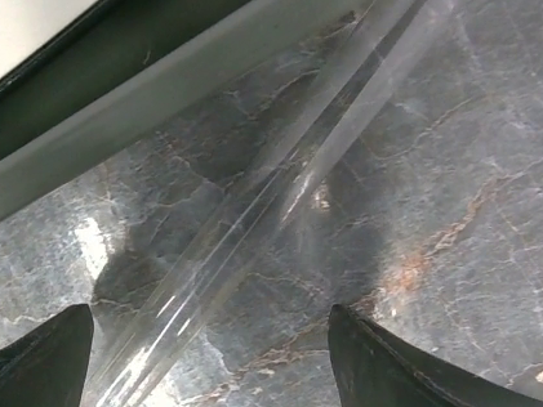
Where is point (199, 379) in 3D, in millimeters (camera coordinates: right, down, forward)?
(-23, 56, 156)

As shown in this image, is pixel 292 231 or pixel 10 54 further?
pixel 292 231

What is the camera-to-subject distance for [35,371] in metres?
0.093

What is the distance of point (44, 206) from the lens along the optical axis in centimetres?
14.5

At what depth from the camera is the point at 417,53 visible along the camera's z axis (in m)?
0.142

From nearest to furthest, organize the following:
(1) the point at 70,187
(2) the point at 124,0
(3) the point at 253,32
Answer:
(3) the point at 253,32 → (2) the point at 124,0 → (1) the point at 70,187

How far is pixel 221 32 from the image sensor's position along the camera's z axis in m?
0.078

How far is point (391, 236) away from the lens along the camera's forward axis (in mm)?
150

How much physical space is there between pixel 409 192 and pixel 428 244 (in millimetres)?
16

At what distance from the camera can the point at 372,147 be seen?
145 mm

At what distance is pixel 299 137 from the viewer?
144 millimetres

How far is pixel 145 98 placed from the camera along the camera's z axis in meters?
0.080

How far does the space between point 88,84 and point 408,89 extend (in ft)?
0.275

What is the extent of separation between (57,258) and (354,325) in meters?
0.090

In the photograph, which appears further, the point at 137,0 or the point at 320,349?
the point at 320,349

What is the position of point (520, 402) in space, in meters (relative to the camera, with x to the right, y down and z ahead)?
(0.038, 0.030, 0.078)

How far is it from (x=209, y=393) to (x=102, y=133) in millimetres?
106

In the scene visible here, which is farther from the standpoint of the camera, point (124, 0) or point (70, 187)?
point (70, 187)

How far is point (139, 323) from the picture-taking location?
0.501 feet

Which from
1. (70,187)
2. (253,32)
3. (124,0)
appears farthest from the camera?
(70,187)

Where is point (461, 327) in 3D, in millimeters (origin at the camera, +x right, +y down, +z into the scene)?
(57, 38, 156)

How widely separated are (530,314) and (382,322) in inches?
1.70
